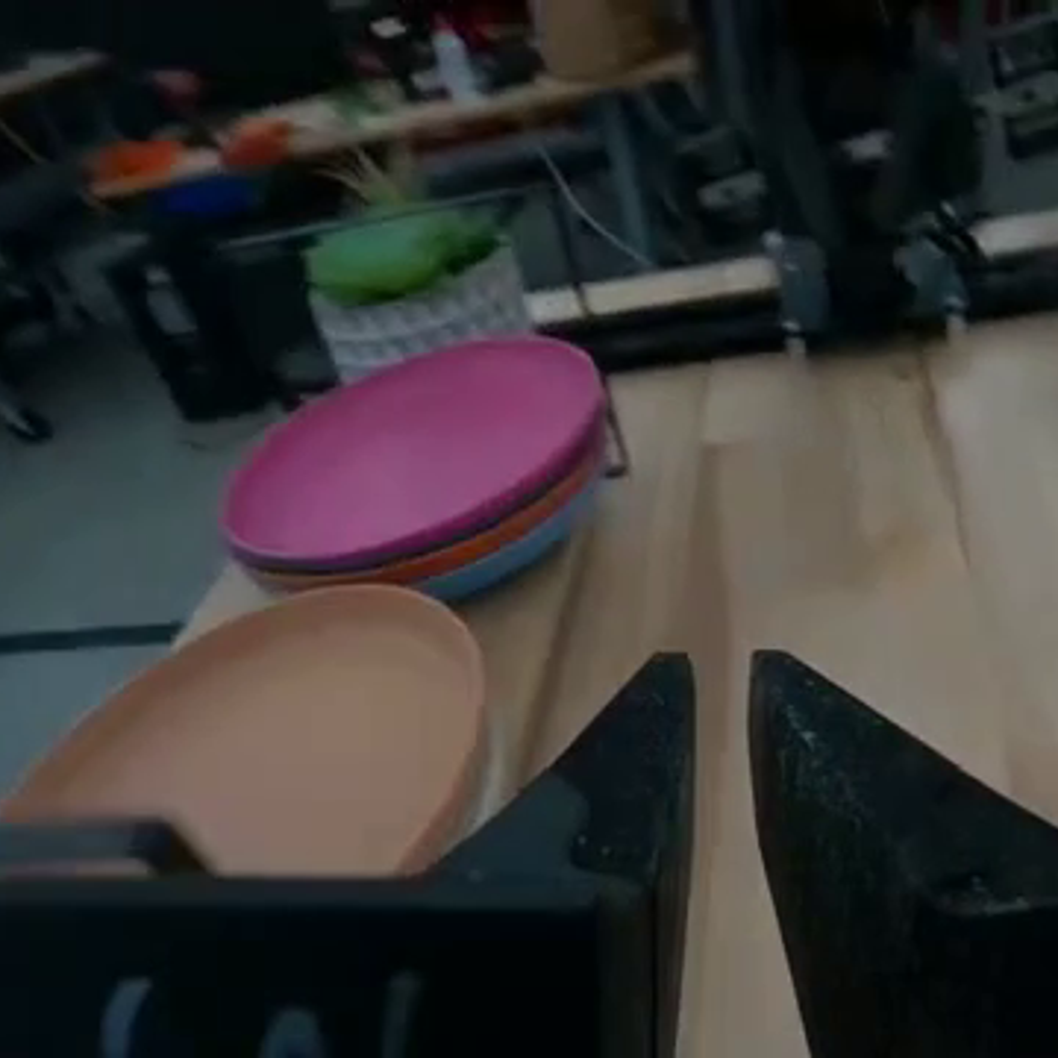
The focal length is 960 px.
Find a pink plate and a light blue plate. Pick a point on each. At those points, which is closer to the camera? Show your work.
Pink plate: at (427, 445), depth ~ 48.3 cm
Light blue plate: at (506, 562), depth ~ 42.7 cm
Compare the depths: 42.7 < 48.3
Answer: light blue plate
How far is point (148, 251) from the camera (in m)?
2.710
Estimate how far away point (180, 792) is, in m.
0.341
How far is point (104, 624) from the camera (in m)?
2.136
